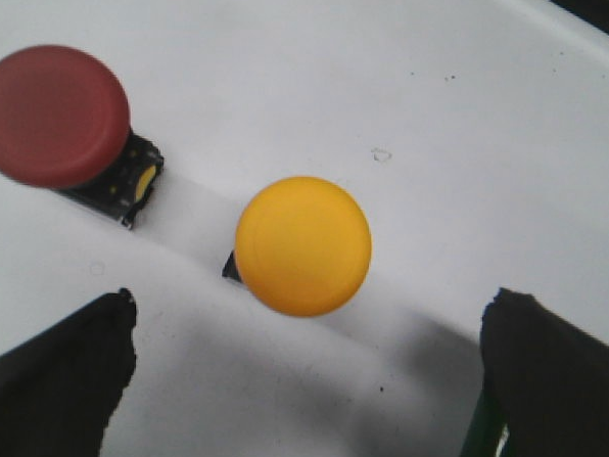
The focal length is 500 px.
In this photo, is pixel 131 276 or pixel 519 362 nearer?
pixel 519 362

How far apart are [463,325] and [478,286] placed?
0.061 feet

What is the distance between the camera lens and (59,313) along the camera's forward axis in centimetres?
19.4

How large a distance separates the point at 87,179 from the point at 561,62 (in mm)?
228

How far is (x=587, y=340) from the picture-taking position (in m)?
0.08

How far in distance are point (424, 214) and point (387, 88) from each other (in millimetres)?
61

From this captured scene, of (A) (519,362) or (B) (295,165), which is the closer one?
(A) (519,362)

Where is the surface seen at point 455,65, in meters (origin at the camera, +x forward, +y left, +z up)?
(0.237, -0.072, 0.078)

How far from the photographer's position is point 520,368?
93 mm

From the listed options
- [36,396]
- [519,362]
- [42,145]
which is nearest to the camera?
[36,396]

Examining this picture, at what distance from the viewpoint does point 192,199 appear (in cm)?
20.8

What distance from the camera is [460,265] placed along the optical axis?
0.729 feet

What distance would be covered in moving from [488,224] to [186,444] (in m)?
0.16

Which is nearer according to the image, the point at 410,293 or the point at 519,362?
the point at 519,362

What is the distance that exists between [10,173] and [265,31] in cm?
13.4

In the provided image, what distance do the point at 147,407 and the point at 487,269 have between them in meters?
0.15

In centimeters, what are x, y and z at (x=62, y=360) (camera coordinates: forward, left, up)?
(8.0, 3.7, -2.0)

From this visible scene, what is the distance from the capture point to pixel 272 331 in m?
0.20

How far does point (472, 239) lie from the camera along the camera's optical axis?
0.23m

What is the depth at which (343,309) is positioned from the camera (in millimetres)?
211

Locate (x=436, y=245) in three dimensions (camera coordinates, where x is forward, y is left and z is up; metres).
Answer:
(0.222, -0.059, -0.008)

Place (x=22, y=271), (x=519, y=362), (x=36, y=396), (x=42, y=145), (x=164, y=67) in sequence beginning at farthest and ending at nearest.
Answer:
(x=164, y=67)
(x=22, y=271)
(x=42, y=145)
(x=519, y=362)
(x=36, y=396)

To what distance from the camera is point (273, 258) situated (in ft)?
0.45
